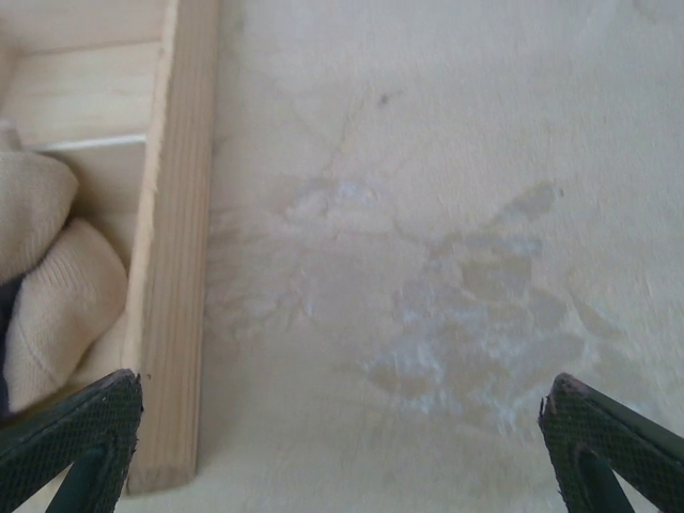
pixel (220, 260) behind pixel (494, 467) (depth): 1.5 inches
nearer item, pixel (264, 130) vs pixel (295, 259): Pixel (295, 259)
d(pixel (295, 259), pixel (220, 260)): 1.3 inches
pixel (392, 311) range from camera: 6.6 inches
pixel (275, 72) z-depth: 8.8 inches
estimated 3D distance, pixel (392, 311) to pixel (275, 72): 5.7 inches
